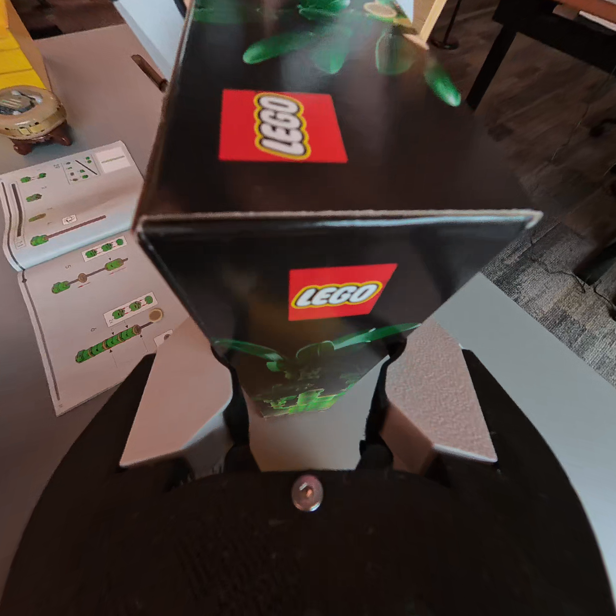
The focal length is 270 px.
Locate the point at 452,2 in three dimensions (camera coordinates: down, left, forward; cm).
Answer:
(-316.6, -150.2, 273.4)

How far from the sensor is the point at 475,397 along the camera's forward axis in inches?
2.84

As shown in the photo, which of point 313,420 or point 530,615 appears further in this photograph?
point 313,420

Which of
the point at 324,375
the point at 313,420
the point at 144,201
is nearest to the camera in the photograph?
the point at 144,201

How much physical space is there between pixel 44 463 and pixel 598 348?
5.465 ft

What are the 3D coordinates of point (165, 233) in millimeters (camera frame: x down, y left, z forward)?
(-10, 19, 36)

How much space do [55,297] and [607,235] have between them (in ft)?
7.12

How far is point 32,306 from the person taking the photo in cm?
30.7

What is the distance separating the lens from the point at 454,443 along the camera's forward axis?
62 mm

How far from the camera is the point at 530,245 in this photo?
1321mm

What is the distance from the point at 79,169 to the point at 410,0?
49.6cm

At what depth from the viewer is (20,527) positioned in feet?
0.73

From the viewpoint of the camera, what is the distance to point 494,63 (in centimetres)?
128.8

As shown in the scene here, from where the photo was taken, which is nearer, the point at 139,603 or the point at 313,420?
the point at 139,603

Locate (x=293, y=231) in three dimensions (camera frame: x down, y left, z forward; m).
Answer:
(-0.011, 0.002, 0.039)

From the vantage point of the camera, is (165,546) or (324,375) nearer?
(165,546)

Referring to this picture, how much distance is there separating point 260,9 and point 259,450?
0.930 feet

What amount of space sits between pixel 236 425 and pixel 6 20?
2.260 feet

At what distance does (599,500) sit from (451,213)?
379mm

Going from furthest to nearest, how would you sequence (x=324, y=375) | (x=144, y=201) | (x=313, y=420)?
(x=313, y=420), (x=324, y=375), (x=144, y=201)

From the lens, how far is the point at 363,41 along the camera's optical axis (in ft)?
0.21

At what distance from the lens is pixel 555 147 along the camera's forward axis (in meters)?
1.70

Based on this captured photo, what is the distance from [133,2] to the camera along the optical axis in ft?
0.31
